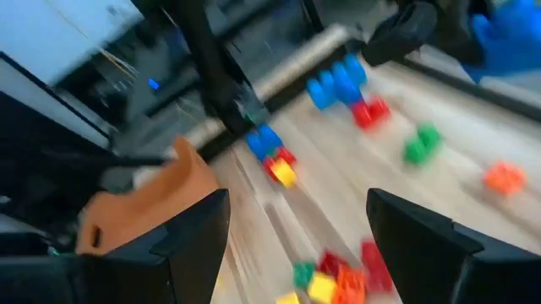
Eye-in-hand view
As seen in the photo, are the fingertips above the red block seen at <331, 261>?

Yes.

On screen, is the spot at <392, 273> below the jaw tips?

Yes.

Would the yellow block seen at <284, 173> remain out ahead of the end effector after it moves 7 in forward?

Yes.

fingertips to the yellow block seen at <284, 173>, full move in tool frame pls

It's 0.2 in right, 6.5 in down and 15.0 in forward in the gripper's frame.

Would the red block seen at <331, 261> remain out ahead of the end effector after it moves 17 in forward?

No.

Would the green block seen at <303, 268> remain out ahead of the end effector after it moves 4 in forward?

Yes.

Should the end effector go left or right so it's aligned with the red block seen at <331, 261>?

Easy: right.

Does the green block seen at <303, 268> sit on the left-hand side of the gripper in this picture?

No.

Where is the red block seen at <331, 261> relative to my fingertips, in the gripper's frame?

In the end effector's own frame, reaching the red block seen at <331, 261> takes a move of 2.6 in right, 8.7 in down and 8.2 in forward.

